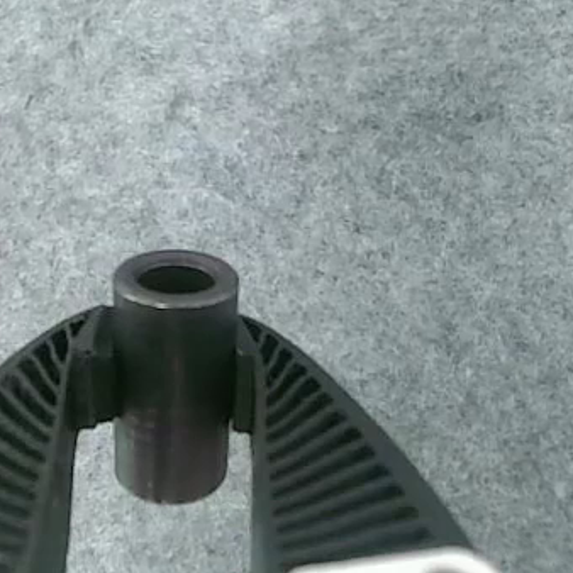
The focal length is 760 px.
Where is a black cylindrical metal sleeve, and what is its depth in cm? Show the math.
Position in the image: (177, 297)
Opposite edges: (175, 251), (175, 502)
Apparent size = 502 - 251 = 251 px
True size ≈ 4.3 cm
Depth = focal length × true size / apparent size = 760 × 4.3 / 251 = 13.0 cm
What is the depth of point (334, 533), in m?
0.085
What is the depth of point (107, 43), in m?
0.301
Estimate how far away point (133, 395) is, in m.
0.125
